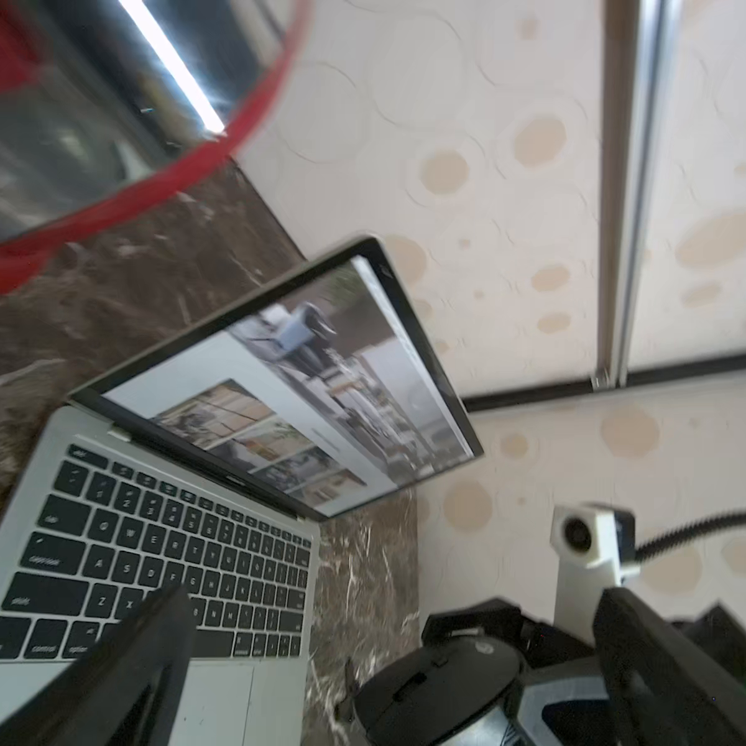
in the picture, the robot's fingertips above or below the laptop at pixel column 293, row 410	Below.
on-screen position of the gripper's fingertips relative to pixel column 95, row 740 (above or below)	Above.
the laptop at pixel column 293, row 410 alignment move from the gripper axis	Left by 3 inches, down by 3 inches.
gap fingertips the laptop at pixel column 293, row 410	9 inches.
